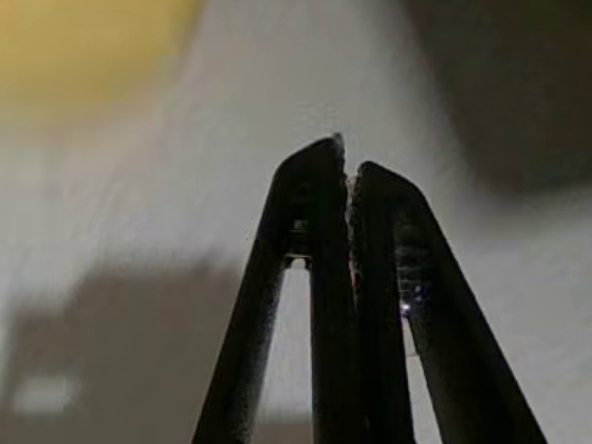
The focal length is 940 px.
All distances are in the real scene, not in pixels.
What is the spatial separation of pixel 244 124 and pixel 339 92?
3.7cm

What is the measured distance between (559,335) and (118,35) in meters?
0.189

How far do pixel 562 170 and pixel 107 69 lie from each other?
0.167m

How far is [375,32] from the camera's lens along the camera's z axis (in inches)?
13.90

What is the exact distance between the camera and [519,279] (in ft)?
1.044

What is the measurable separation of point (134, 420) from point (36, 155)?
0.327 ft

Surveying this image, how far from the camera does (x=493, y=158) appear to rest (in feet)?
1.105

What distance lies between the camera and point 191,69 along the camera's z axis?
1.117ft

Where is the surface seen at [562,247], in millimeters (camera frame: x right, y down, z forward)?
(91, 9, 324)

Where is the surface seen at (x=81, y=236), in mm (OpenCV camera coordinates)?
(-73, 5, 312)

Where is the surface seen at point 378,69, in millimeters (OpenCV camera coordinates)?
(30, -56, 346)

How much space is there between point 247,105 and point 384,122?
0.162 feet

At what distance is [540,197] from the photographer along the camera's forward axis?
0.332 metres

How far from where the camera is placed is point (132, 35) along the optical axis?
343mm

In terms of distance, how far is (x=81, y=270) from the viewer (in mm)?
307

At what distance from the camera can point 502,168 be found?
33.5cm

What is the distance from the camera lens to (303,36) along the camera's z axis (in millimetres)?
350

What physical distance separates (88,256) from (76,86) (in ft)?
0.210
